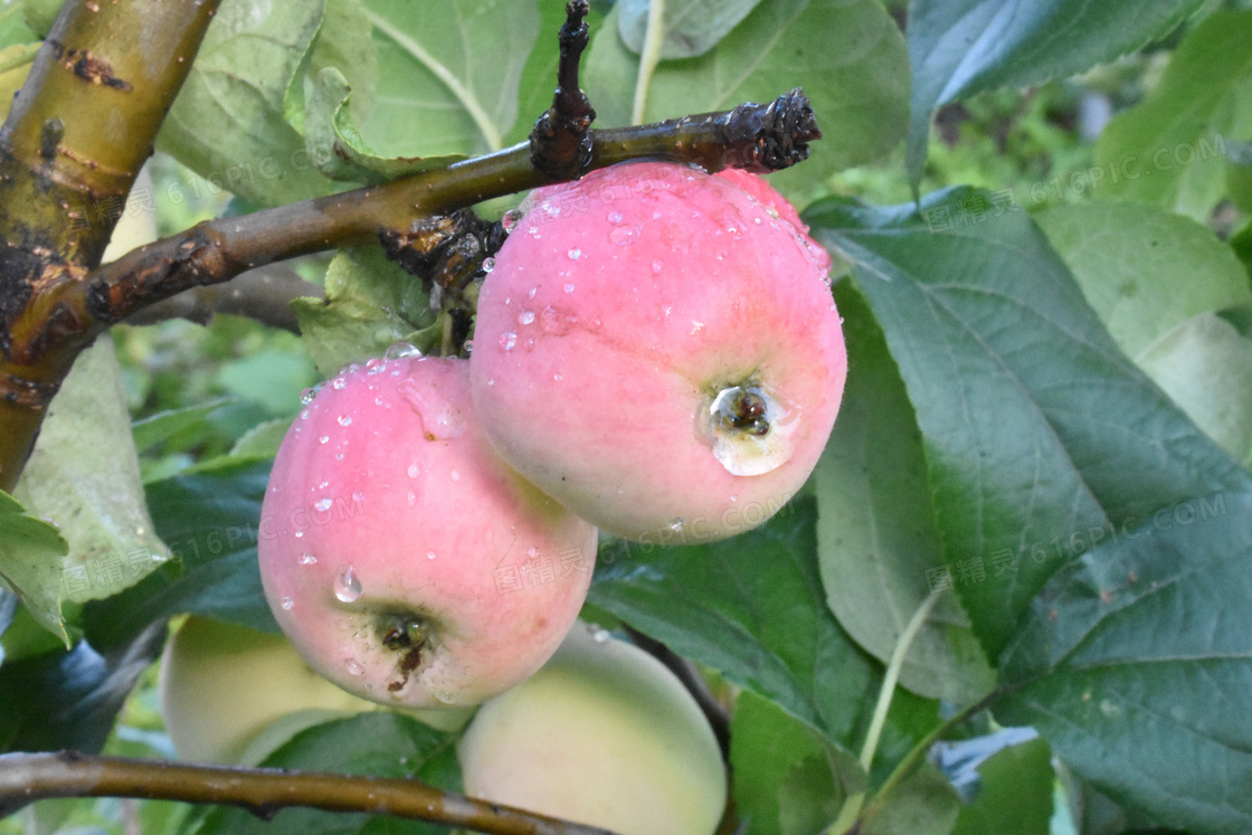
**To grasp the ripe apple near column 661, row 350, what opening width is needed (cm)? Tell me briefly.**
Approximately 5.5 centimeters.

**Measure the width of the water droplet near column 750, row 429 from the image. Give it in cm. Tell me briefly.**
The water droplet near column 750, row 429: about 1.4 centimeters.

